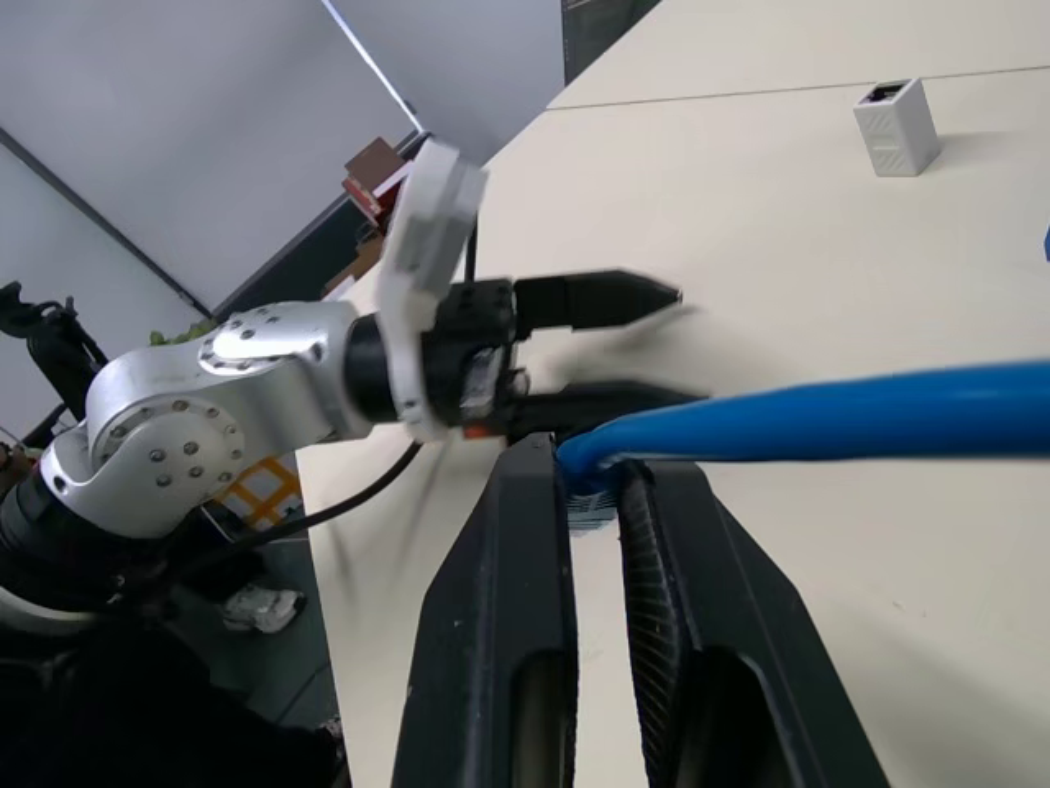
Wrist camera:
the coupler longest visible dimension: 1.8 inches
